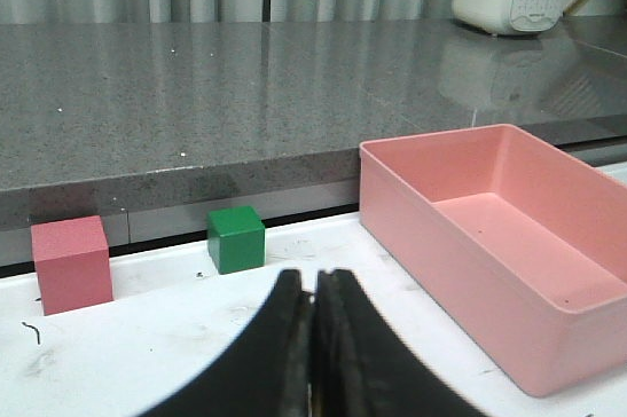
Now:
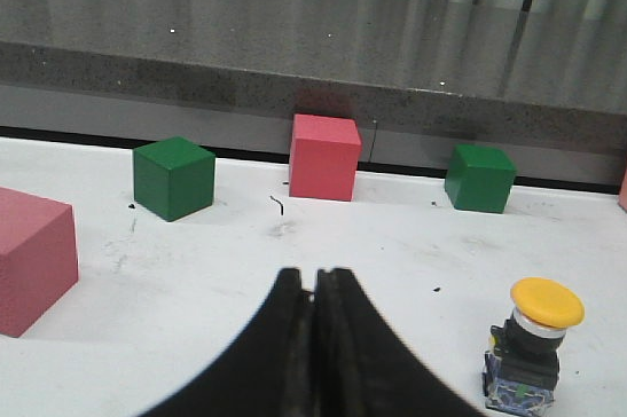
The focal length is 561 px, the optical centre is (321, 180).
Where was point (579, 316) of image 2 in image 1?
hidden
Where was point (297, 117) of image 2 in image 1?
[34, 230]
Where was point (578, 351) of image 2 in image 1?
hidden
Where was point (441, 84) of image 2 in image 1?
[183, 155]
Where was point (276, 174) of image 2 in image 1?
[26, 290]
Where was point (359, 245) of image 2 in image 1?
[126, 354]
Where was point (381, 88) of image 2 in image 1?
[120, 178]
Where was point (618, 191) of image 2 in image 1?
[359, 210]
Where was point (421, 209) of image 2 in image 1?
[186, 285]
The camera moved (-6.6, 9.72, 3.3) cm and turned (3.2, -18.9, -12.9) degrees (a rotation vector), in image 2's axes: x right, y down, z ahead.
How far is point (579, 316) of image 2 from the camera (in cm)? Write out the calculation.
Same point in image 1: hidden, so can't triangulate
Estimated depth: about 30.9 cm
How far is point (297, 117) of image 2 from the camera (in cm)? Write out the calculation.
Same point in image 1: (34, 230)
Lens distortion: small
Corrected for the turn = (34, 230) rotated by (-3.2, 18.9, 12.9) degrees = (232, 216)
Shift in y = 216 - 117 = 99 px
Pixels from centre = 216 - 180 = 36 px
Depth = (focal length * move down - pixels from centre * move ahead) / shift = (561 * 9.72 - 36 * 3.3) / 99 = (5452.92 - 118.8) / 99 = 5334.12 / 99 = 53.9 cm
